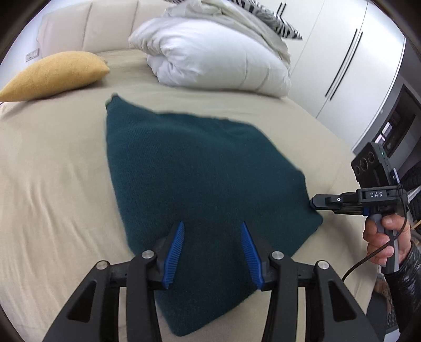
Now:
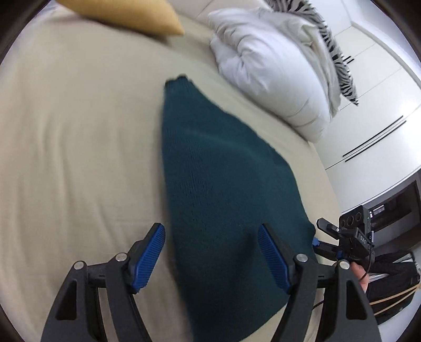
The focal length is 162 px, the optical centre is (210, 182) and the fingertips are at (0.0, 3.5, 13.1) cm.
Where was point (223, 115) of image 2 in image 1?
[155, 115]
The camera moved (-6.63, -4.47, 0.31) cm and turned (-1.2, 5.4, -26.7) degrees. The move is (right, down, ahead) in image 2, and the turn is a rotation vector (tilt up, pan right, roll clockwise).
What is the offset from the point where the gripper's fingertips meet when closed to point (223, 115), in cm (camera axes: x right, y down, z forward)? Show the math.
Match in image 1: (155, 115)
Lens distortion: large, but it mostly cancels out here
Without the rotation = (155, 115) rotated by (1.2, -5.4, 26.7) degrees = (176, 87)
Shift in x = 176 − 223 = -47 px
Pixels from centre = 176 − 210 = -34 px
Depth = (focal length × move right − pixels from centre × move ahead) ÷ shift = (162 × (-6.63) − (-34) × 0.31) ÷ (-47) = (-1074.06 − (-10.54)) ÷ (-47) = -1063.52 ÷ (-47) = 22.6 cm
Right of the camera ≈ 1.9 cm
Down from the camera ≈ -9.9 cm
From the fingertips = (right, down, depth) − fingertips = (1.9, -9.9, 22.6) − (0.0, 3.5, 13.1) = (1.9, -13.4, 9.5) cm
Is that point where the fingertips would close? no
